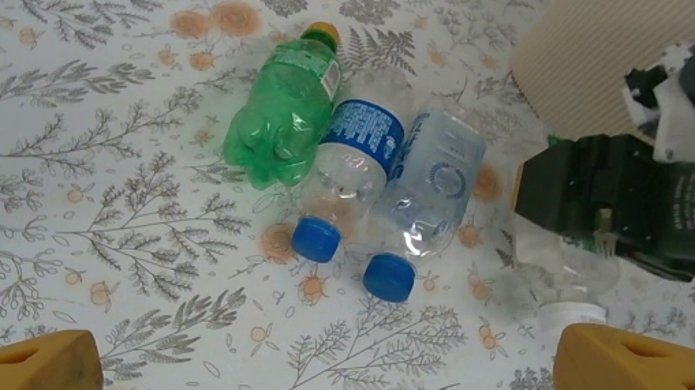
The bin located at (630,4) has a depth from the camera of 40.6 centimeters.
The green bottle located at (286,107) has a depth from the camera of 35.2 centimeters.
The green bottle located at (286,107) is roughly 5.9 centimeters across.
